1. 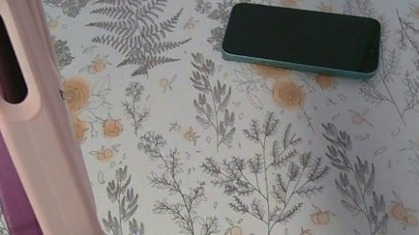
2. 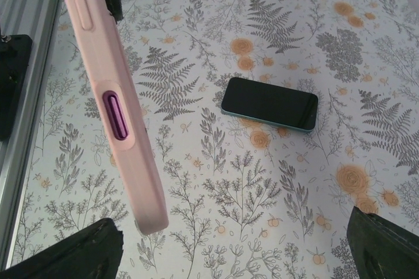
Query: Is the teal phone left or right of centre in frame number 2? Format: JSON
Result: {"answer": "right"}
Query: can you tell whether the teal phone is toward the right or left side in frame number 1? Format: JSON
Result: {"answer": "right"}
